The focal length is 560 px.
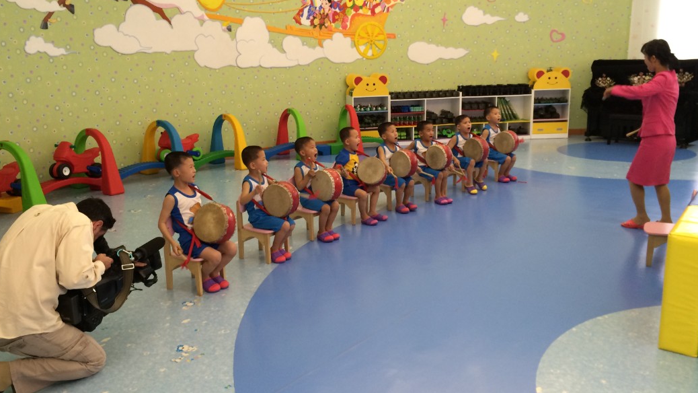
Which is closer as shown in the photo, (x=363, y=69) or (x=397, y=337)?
(x=397, y=337)

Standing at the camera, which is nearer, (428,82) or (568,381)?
(568,381)

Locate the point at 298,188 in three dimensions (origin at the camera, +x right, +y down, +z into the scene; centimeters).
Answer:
(-49, -8, 541)

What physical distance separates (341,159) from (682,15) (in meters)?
8.81

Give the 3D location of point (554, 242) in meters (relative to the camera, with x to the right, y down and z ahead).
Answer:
(1.87, 0.42, 5.13)

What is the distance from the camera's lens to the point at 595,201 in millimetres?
6512

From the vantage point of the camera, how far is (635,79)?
32.4ft

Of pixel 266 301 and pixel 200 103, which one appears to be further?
pixel 200 103

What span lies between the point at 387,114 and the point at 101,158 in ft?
17.6

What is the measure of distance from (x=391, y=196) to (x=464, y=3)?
6.45 metres

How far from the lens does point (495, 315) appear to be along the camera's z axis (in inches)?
145

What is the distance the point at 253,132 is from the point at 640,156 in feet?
22.1

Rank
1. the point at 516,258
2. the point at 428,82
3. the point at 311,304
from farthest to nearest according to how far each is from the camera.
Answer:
the point at 428,82
the point at 516,258
the point at 311,304

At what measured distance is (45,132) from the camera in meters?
8.12

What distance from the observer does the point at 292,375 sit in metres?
3.06

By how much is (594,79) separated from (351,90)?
16.0 ft

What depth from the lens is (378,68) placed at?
11.0 meters

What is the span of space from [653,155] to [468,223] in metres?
1.82

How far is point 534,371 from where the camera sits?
304 centimetres

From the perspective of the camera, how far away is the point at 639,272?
436cm

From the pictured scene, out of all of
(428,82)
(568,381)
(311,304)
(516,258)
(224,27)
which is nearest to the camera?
(568,381)

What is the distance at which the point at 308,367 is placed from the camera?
3137 mm

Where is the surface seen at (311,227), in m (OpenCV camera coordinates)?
(-0.35, 0.29, 5.35)
